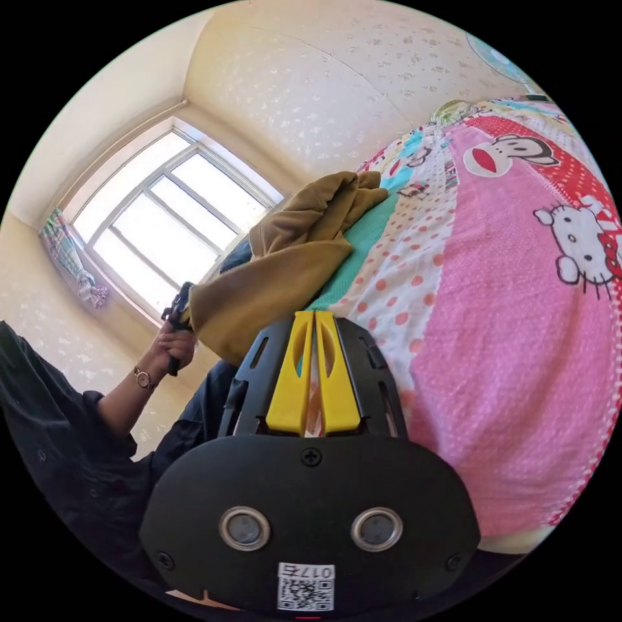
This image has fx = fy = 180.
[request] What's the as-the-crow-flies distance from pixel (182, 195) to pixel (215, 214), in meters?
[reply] 0.48 m.
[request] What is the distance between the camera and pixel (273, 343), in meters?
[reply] 0.09 m.
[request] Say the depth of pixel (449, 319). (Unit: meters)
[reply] 0.08 m.
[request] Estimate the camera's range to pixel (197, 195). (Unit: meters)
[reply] 1.44 m.
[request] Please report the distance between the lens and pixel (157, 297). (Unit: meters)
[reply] 1.35 m.
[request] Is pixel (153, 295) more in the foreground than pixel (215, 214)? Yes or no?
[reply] Yes.
